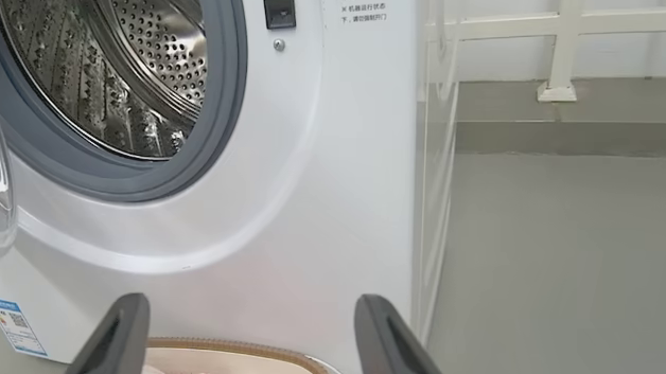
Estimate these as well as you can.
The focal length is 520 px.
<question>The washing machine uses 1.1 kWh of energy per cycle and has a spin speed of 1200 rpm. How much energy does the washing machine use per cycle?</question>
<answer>1.1 kWh</answer>
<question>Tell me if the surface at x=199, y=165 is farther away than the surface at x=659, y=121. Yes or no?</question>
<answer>no</answer>
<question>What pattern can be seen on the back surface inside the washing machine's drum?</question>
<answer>Many small round holes</answer>
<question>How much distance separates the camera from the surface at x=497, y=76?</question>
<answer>1.120 metres</answer>
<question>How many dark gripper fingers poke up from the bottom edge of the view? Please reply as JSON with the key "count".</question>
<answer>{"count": 2}</answer>
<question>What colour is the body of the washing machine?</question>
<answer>The body of the washing machine is white.</answer>
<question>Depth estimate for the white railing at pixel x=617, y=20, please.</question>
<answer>1.001 metres</answer>
